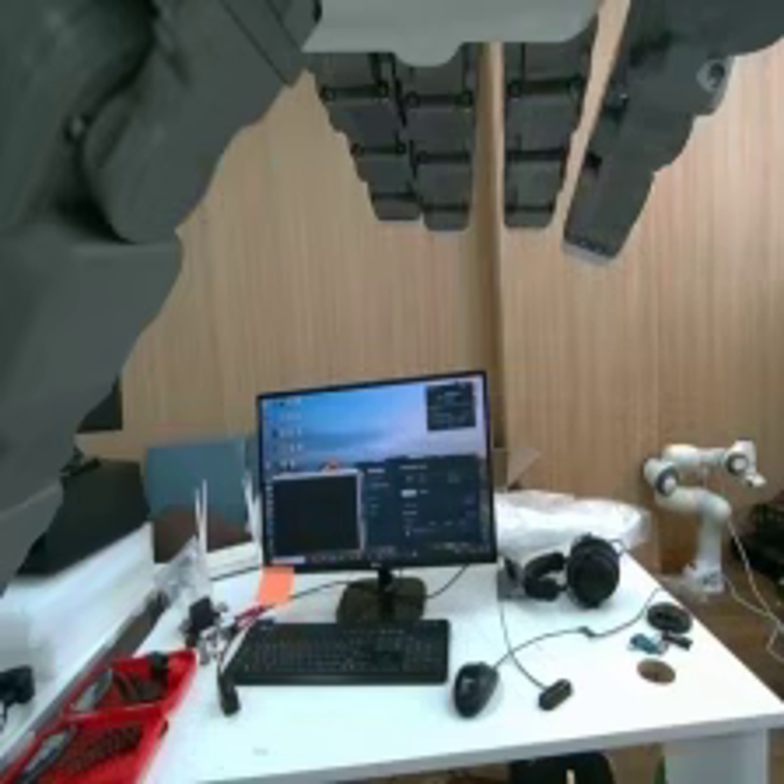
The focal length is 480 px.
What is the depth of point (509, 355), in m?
2.563
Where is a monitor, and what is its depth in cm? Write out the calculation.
Location: (386, 477)
Opposite edges: (265, 504), (491, 485)
Size in the image = √((491 - 265)² + (504 - 485)²) = 227 px
Actual size ≈ 53.3 cm
Distance from the camera = focal length × actual size / size in the image = 480 × 53.3 / 227 = 112.7 cm
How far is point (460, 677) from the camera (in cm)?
82.4
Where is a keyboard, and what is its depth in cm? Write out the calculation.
Location: (271, 656)
Opposite edges: (239, 652), (446, 652)
Size in the image = 446 - 239 = 207 px
Actual size ≈ 42.8 cm
Distance from the camera = focal length × actual size / size in the image = 480 × 42.8 / 207 = 99.2 cm
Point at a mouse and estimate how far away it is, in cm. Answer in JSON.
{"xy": [474, 684], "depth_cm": 80.7}
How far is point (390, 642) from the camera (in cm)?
97.3
